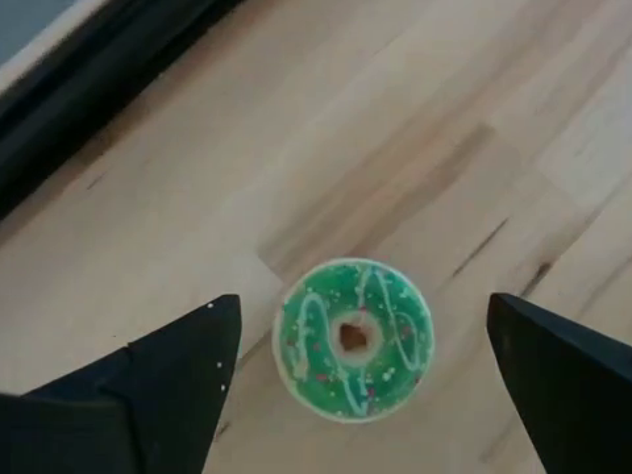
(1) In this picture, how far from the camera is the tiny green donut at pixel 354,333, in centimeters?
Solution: 12.8 cm.
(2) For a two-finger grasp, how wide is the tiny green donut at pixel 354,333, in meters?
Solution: 0.046 m.
